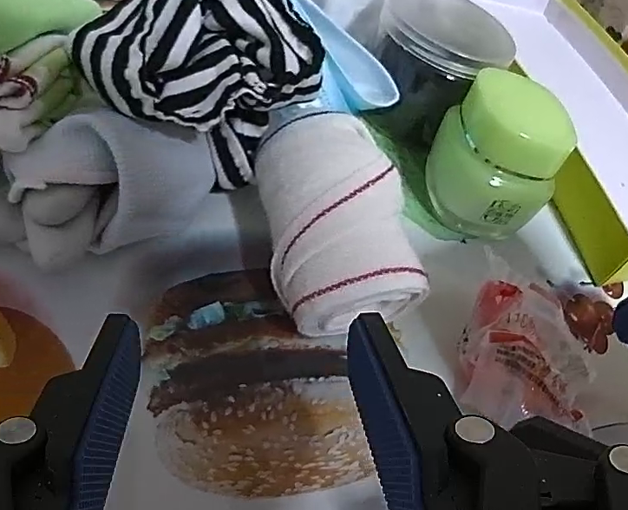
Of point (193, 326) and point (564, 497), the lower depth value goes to point (564, 497).
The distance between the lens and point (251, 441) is 16 centimetres.
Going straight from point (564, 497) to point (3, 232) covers 17 centimetres.
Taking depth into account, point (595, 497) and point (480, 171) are 16 centimetres apart.
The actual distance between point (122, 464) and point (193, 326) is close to 5 centimetres.
